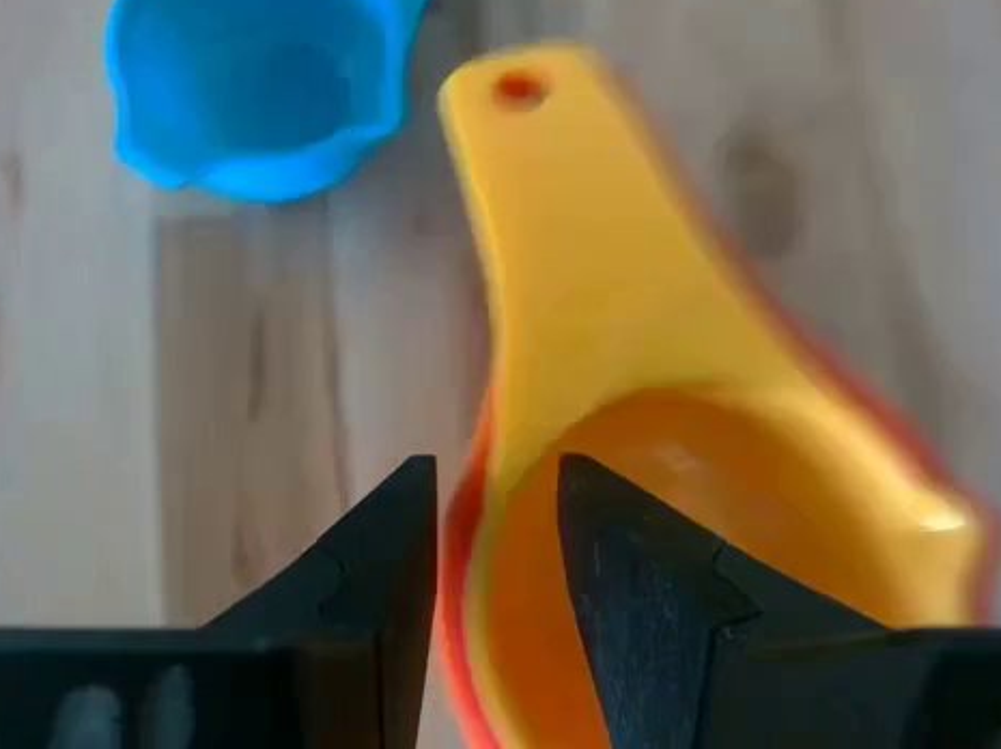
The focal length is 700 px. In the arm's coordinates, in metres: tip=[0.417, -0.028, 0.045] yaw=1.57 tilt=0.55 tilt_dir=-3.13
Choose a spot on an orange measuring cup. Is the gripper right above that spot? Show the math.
Orange measuring cup: pixel (659, 375)
Where the gripper would land: (505, 489)
Gap right in the picture ≈ 0.023 m
Gap up in the picture ≈ 0.017 m
Picture right, in the arm's axes = (cos(yaw), sin(yaw)) = (cos(1.57), sin(1.57)) = (0.001, 1.000)
Picture up, in the arm's axes = (-sin(yaw), cos(yaw)) = (-1.000, 0.001)
Move = gap right * picture right + gap up * picture up = 0.023 * (0.001, 1.000) + 0.017 * (-1.000, 0.001) = (-0.017, 0.023) m
Goal = tip + move = (0.417, -0.028) + (-0.017, 0.023) = (0.400, -0.005) m
Length of the move = sqrt((-0.017)^2 + 0.023^2) = 0.029 m
Lined up (within 0.02 m)? 0.029 >= 0.02, so no
